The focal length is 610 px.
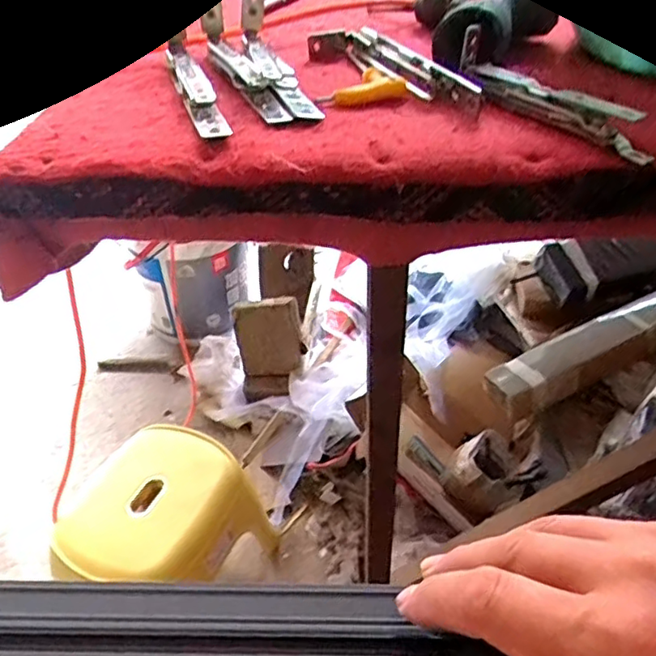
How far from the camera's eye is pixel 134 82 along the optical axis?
50.2 centimetres

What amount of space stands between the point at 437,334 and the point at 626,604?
1.185 m

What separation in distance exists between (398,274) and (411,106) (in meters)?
0.124

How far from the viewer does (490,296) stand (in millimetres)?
1329

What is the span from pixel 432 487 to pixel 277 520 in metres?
0.289

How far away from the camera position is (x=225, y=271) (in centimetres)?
145.3

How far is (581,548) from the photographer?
22.4 cm

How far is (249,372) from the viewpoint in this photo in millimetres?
1331

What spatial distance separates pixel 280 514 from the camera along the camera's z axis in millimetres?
1110

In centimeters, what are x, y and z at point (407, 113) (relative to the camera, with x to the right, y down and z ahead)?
(5.7, -15.4, 43.4)

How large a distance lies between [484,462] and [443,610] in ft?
3.091

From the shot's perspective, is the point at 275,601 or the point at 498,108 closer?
the point at 275,601

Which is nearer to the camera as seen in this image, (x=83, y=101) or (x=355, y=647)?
(x=355, y=647)

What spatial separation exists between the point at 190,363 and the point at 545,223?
41.13 inches

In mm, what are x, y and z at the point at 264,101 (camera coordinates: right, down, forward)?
(-47, -169, 452)

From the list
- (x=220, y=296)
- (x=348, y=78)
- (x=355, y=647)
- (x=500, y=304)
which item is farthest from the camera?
(x=220, y=296)

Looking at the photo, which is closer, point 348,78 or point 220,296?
point 348,78

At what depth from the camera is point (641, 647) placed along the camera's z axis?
186 millimetres

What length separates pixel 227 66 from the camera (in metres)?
0.486

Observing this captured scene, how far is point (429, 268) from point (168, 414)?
27.57 inches

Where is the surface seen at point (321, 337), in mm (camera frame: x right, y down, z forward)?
(-16, 22, 1427)

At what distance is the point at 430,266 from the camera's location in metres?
1.449

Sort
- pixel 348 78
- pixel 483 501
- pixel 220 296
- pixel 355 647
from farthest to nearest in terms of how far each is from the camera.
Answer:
pixel 220 296, pixel 483 501, pixel 348 78, pixel 355 647
